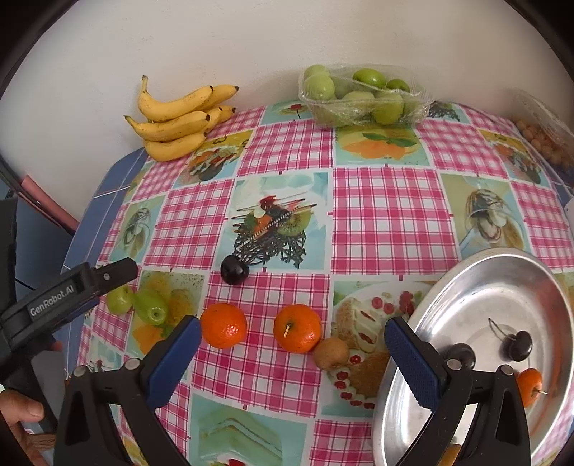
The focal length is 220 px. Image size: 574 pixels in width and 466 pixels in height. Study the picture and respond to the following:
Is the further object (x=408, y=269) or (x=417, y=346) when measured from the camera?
(x=408, y=269)

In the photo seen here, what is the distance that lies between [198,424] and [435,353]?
213 millimetres

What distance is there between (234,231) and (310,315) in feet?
0.43

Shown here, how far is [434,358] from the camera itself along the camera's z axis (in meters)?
0.07

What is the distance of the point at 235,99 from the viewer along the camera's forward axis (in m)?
0.35

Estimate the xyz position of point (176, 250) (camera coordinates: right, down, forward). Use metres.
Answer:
(-0.143, -0.002, 0.249)

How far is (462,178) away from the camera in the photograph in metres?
0.19

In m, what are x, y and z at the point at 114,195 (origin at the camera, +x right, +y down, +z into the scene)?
(-0.423, -0.137, 0.390)

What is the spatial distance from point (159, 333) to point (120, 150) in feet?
1.99

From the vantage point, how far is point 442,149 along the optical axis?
210 millimetres

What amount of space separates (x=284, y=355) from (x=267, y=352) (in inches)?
0.61

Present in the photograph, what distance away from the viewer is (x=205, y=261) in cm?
22.9

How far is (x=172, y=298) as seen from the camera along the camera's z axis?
221mm

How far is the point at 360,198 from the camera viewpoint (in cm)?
21.2

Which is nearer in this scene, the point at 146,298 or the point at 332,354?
the point at 332,354

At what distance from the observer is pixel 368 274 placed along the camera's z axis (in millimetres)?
179

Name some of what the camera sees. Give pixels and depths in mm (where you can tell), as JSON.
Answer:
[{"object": "brown kiwi", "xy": [330, 353], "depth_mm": 141}, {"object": "metal bowl", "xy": [502, 272]}, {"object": "small orange", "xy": [529, 381]}]

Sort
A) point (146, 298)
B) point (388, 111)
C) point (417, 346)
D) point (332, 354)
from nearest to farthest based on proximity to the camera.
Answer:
point (417, 346), point (332, 354), point (146, 298), point (388, 111)
